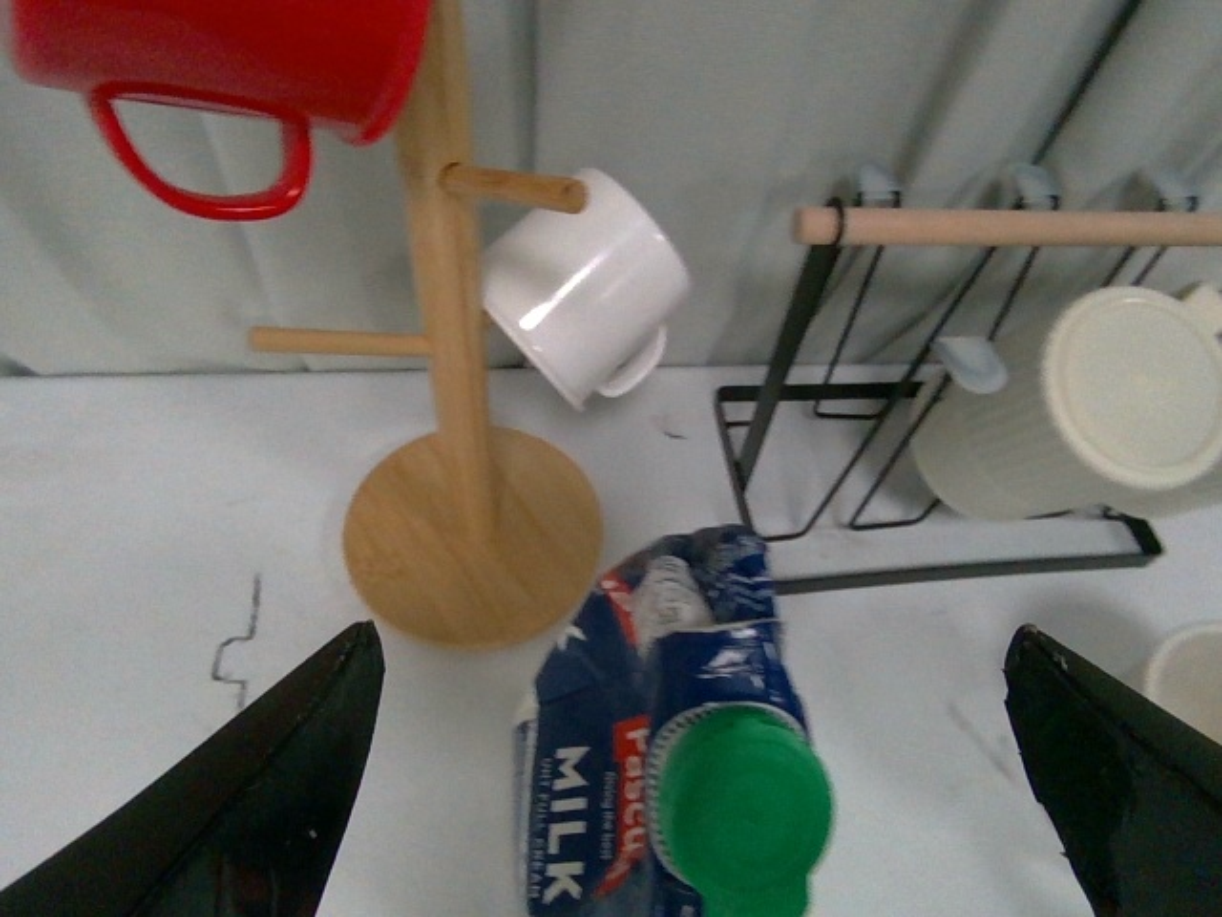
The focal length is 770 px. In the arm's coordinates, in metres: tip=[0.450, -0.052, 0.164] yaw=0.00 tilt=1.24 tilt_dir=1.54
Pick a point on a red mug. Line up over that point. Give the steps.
Red mug: pixel (228, 69)
Going straight down, the gripper lands at: (633, 757)
Gap right in the image ≈ -0.088 m
Gap up in the image ≈ 0.104 m
Image right, in the arm's axes = (cos(yaw), sin(yaw)) = (cos(0.00), sin(0.00)) = (1.000, 0.000)
Image up, in the arm's axes = (-sin(yaw), cos(yaw)) = (0.000, 1.000)
Move = gap right · image right + gap up · image up = -0.088 · (1.000, 0.000) + 0.104 · (0.000, 1.000) = (-0.088, 0.104) m
Goal = tip + move = (0.450, -0.052) + (-0.088, 0.104) = (0.362, 0.052) m
Length of the move = √((-0.088)² + 0.104²) = 0.136 m
Already lined up (within 0.02 m)? 0.136 ≥ 0.02, so no
